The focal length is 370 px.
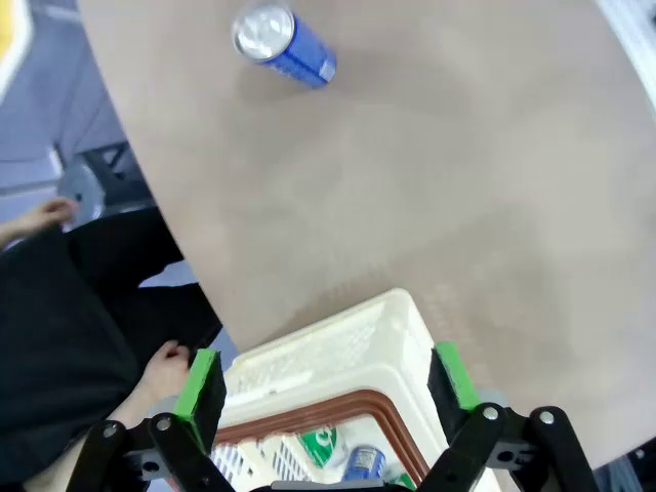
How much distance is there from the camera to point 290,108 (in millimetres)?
386

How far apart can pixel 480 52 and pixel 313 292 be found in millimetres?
323

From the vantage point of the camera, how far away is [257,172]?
41.4 centimetres

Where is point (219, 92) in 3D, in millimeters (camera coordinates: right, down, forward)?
(-126, -191, 403)

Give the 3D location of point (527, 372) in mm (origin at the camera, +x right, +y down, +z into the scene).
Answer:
(239, 142, 382)

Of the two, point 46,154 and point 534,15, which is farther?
point 46,154

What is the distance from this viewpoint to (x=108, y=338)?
53.7cm

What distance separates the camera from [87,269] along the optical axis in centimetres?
56.6

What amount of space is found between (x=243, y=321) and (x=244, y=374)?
0.274 ft

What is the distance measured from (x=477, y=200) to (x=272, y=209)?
0.225 m

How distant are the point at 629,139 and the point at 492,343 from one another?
0.282 metres

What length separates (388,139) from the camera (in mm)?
367

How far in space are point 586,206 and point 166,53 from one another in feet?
1.761

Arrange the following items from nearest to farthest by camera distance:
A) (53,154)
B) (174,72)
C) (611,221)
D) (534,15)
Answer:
(534,15)
(611,221)
(174,72)
(53,154)

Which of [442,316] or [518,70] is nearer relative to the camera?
[518,70]

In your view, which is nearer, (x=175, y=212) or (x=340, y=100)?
(x=340, y=100)

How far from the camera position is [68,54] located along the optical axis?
145.8 cm

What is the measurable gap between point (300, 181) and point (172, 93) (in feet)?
0.694

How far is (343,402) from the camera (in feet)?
0.707

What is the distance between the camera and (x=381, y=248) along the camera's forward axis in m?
0.396

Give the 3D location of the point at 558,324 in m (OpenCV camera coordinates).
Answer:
(0.263, 0.080, 0.360)

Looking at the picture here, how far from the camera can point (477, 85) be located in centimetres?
32.9

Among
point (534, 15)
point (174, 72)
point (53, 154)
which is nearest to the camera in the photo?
point (534, 15)
